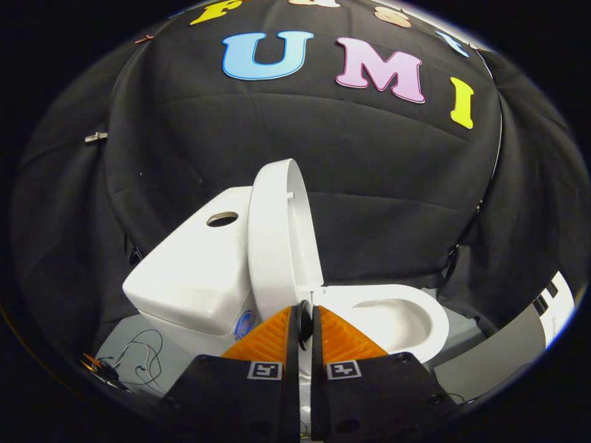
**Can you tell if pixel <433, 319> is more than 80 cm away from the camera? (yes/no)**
no

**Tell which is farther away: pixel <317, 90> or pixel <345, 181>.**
pixel <345, 181>

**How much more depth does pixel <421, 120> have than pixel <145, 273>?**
42.4 cm

